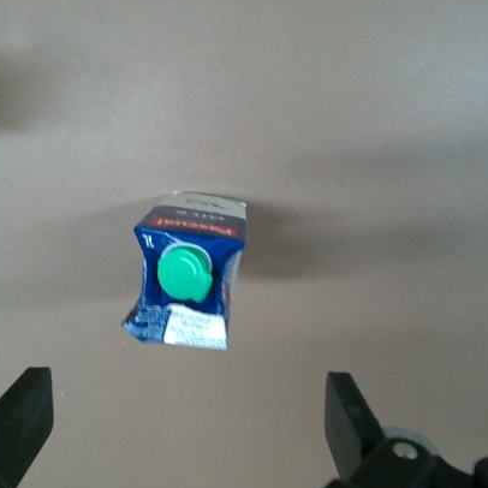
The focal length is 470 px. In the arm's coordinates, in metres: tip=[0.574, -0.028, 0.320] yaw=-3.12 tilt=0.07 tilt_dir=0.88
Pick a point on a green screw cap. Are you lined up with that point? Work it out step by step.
Green screw cap: at (184, 269)
Where the gripper would land: (211, 293)
Error right in the image ~ -0.016 m
Error up in the image ~ 0.016 m
Image right, in the arm's axes = (cos(yaw), sin(yaw)) = (cos(-3.12), sin(-3.12)) = (-1.000, -0.022)
Image up, in the arm's axes = (-sin(yaw), cos(yaw)) = (0.022, -1.000)
Move = error right * image right + error up * image up = -0.016 * (-1.000, -0.022) + 0.016 * (0.022, -1.000) = (0.016, -0.016) m
Target = tip + move = (0.574, -0.028) + (0.016, -0.016) = (0.590, -0.044) m
Length of the move = sqrt(0.016**2 + (-0.016)**2) = 0.023 m
Lined up (within 0.02 m)? 0.023 >= 0.02, so no
